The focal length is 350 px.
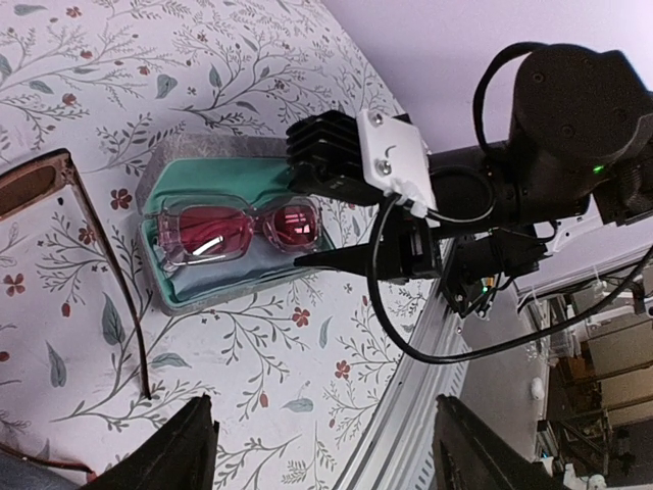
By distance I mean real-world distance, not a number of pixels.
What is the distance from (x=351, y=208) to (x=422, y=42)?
0.413 meters

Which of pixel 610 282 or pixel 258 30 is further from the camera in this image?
pixel 610 282

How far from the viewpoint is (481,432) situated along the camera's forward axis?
0.227 feet

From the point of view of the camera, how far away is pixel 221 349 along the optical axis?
22.5 cm

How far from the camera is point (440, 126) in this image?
63.2 centimetres

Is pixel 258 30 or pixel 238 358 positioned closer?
pixel 238 358

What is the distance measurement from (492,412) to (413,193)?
18.99 inches

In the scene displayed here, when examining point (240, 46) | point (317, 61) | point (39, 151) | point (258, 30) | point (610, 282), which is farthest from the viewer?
point (610, 282)

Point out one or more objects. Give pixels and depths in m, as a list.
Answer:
- brown lens [26, 188]: 0.146 m

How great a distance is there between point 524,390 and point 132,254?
2.411 feet

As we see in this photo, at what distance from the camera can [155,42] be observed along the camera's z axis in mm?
270

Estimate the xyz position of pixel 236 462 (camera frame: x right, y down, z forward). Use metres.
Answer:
(-0.059, 0.151, 0.198)

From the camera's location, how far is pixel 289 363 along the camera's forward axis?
25.8cm

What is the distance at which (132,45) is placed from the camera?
250 mm

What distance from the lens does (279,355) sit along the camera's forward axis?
10.04 inches

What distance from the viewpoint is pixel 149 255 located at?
7.79 inches

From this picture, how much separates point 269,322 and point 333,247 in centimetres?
10.9

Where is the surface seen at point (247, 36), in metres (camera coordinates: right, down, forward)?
(-0.093, -0.249, 0.369)
